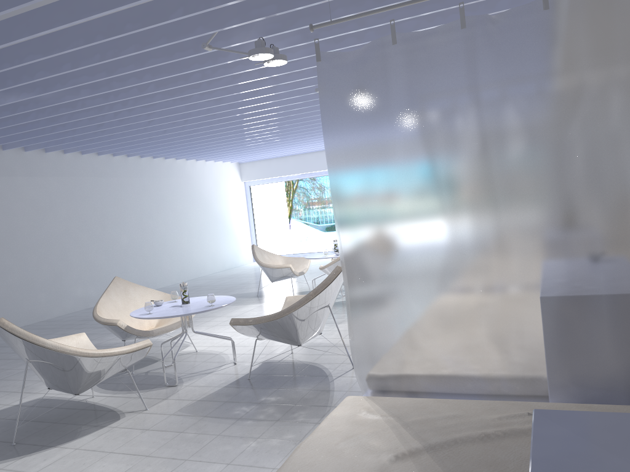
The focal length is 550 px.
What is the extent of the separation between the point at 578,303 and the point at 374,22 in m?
2.69

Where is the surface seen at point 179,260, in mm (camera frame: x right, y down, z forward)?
(-2700, 486, 10910)

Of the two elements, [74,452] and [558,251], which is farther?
[74,452]

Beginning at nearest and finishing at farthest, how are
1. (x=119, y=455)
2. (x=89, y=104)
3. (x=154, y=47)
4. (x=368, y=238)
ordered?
(x=368, y=238) → (x=119, y=455) → (x=154, y=47) → (x=89, y=104)

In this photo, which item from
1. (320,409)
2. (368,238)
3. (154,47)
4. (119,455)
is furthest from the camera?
(154,47)

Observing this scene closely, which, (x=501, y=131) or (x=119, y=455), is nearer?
(x=501, y=131)

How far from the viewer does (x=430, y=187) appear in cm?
223

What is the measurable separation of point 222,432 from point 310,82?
379cm

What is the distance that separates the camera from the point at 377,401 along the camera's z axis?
218 centimetres

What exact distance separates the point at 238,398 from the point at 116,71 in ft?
9.20

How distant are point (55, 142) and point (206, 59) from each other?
4111 millimetres

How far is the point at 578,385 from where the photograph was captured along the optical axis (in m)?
2.06

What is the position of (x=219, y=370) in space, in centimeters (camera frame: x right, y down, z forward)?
(-75, 106, 431)

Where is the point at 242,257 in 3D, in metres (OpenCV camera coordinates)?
(-1.75, 0.52, 13.09)

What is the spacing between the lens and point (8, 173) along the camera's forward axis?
24.9ft

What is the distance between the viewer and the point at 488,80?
6.83ft

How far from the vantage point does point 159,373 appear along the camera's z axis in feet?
14.5

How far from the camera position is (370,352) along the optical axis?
2357mm

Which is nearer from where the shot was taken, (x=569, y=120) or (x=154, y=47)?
(x=569, y=120)

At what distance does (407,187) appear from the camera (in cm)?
226

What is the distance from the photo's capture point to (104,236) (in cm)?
914

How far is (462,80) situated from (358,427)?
1371mm

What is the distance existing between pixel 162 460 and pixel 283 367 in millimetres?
1512
